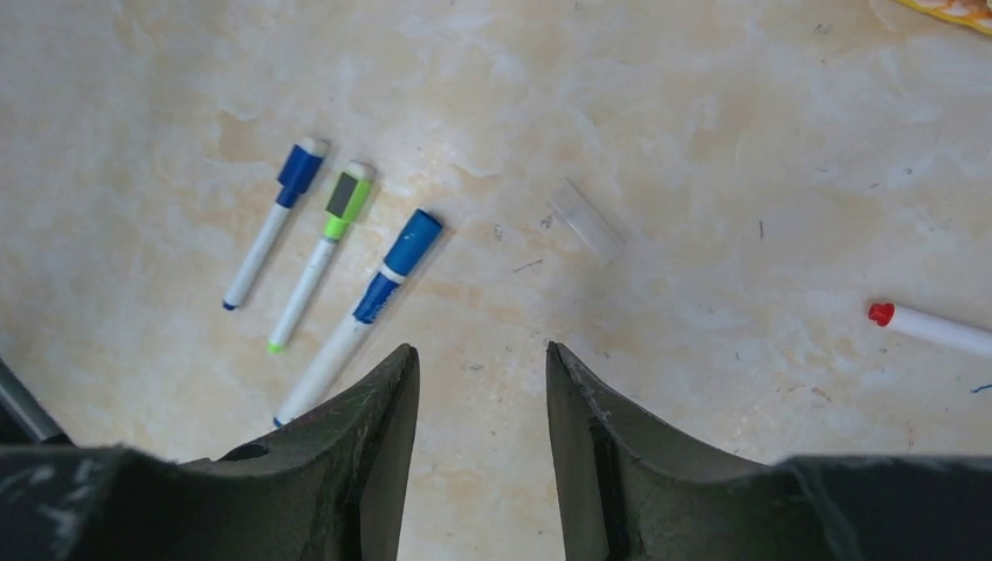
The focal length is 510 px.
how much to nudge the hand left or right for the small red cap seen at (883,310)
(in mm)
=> 155 mm to the right
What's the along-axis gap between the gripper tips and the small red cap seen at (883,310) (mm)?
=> 37 mm
